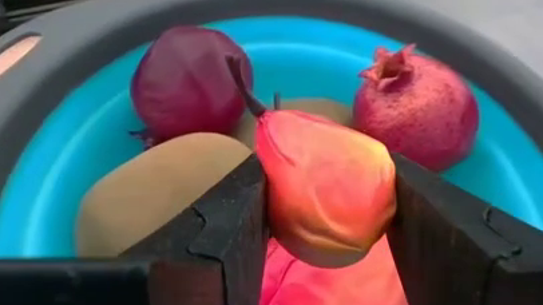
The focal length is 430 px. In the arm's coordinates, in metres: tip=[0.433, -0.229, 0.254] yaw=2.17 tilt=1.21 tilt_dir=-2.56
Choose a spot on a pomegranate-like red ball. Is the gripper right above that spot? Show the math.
Pomegranate-like red ball: at (413, 106)
Going straight down, the gripper lands at: (320, 166)
Error right in the picture ≈ 0.037 m
Error up in the picture ≈ 0.040 m
Picture right, in the arm's axes = (cos(yaw), sin(yaw)) = (cos(2.17), sin(2.17)) = (-0.564, 0.826)
Picture up, in the arm's axes = (-sin(yaw), cos(yaw)) = (-0.826, -0.564)
Move = error right × picture right + error up × picture up = 0.037 × (-0.564, 0.826) + 0.040 × (-0.826, -0.564) = (-0.054, 0.008) m
New position = tip + move = (0.433, -0.229) + (-0.054, 0.008) = (0.379, -0.221) m
Distance to move = √((-0.054)² + 0.008²) = 0.055 m
Lined up (within 0.02 m)? 0.055 ≥ 0.02, so no
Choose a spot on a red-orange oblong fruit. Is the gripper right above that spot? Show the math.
Red-orange oblong fruit: at (324, 181)
Going straight down, the gripper lands at: (320, 166)
Error right in the picture ≈ -0.001 m
Error up in the picture ≈ -0.016 m
Picture right, in the arm's axes = (cos(yaw), sin(yaw)) = (cos(2.17), sin(2.17)) = (-0.564, 0.826)
Picture up, in the arm's axes = (-sin(yaw), cos(yaw)) = (-0.826, -0.564)
Move = error right × picture right + error up × picture up = -0.001 × (-0.564, 0.826) + (-0.016) × (-0.826, -0.564) = (0.014, 0.008) m
New position = tip + move = (0.433, -0.229) + (0.014, 0.008) = (0.447, -0.221) m
Distance to move = √(0.014² + 0.008²) = 0.016 m
Lined up (within 0.02 m)? 0.016 < 0.02, so yes
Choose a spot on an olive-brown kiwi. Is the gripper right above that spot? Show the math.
Olive-brown kiwi: at (153, 199)
Going straight down, the gripper lands at: (320, 166)
Error right in the picture ≈ -0.046 m
Error up in the picture ≈ 0.004 m
Picture right, in the arm's axes = (cos(yaw), sin(yaw)) = (cos(2.17), sin(2.17)) = (-0.564, 0.826)
Picture up, in the arm's axes = (-sin(yaw), cos(yaw)) = (-0.826, -0.564)
Move = error right × picture right + error up × picture up = -0.046 × (-0.564, 0.826) + 0.004 × (-0.826, -0.564) = (0.023, -0.040) m
New position = tip + move = (0.433, -0.229) + (0.023, -0.040) = (0.456, -0.269) m
Distance to move = √(0.023² + (-0.040)²) = 0.046 m
Lined up (within 0.02 m)? 0.046 ≥ 0.02, so no
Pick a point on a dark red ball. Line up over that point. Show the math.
Dark red ball: at (185, 82)
Going straight down, the gripper lands at: (320, 166)
Error right in the picture ≈ -0.043 m
Error up in the picture ≈ 0.045 m
Picture right, in the arm's axes = (cos(yaw), sin(yaw)) = (cos(2.17), sin(2.17)) = (-0.564, 0.826)
Picture up, in the arm's axes = (-sin(yaw), cos(yaw)) = (-0.826, -0.564)
Move = error right × picture right + error up × picture up = -0.043 × (-0.564, 0.826) + 0.045 × (-0.826, -0.564) = (-0.013, -0.061) m
New position = tip + move = (0.433, -0.229) + (-0.013, -0.061) = (0.420, -0.290) m
Distance to move = √((-0.013)² + (-0.061)²) = 0.062 m
Lined up before moving (within 0.02 m)? 0.062 ≥ 0.02, so no
